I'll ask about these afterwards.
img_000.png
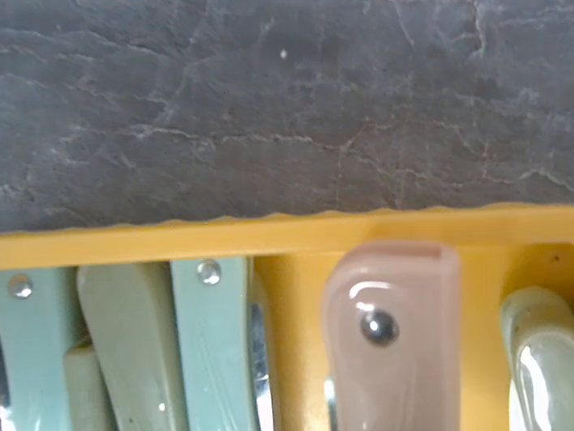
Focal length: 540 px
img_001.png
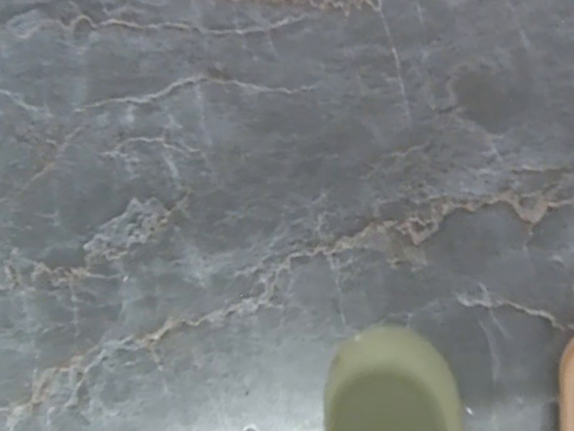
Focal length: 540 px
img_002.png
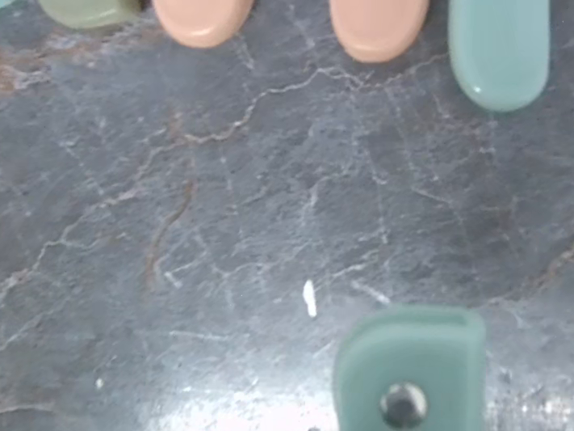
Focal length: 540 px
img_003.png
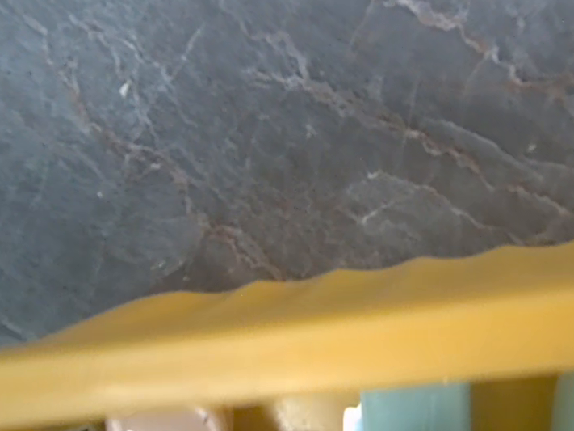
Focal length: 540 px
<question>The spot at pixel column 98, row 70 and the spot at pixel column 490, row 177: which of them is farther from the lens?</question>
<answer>The spot at pixel column 98, row 70 is more distant.</answer>
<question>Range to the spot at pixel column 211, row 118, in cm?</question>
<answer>About 12.3 centimetres.</answer>
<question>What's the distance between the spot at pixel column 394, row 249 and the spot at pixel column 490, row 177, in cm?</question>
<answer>About 2.5 centimetres.</answer>
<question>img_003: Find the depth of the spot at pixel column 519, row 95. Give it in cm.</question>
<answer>10.2 centimetres, roughly.</answer>
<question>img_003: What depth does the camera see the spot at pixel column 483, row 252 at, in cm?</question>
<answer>The spot at pixel column 483, row 252 sits about 10.9 centimetres away.</answer>
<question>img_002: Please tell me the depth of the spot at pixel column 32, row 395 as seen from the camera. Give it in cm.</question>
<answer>The spot at pixel column 32, row 395 sits about 17.1 centimetres away.</answer>
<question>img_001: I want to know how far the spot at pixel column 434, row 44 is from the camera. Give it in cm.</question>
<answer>Close to 10.2 centimetres.</answer>
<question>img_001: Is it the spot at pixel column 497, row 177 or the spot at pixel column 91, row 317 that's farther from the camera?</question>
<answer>That would be the spot at pixel column 91, row 317.</answer>
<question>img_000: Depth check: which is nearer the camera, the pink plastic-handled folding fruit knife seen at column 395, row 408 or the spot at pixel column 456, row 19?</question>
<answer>That would be the pink plastic-handled folding fruit knife seen at column 395, row 408.</answer>
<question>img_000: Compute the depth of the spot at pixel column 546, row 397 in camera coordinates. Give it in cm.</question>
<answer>Around 13.8 centimetres.</answer>
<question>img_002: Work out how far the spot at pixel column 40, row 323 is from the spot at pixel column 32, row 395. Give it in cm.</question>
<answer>Best guess: 2.0 centimetres.</answer>
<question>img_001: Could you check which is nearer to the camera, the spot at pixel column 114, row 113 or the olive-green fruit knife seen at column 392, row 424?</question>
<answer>Looks like the olive-green fruit knife seen at column 392, row 424.</answer>
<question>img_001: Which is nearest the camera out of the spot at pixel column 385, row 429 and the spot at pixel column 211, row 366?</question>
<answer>That would be the spot at pixel column 385, row 429.</answer>
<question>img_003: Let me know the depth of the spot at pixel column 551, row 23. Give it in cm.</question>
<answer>It's roughly 9.8 centimetres from the lens.</answer>
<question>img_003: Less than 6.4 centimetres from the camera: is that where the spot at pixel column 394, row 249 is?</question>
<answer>No.</answer>
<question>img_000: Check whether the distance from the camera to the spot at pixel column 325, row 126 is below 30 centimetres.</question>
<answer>Yes.</answer>
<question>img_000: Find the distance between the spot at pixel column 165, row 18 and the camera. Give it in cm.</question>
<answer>Looks like 17.0 centimetres.</answer>
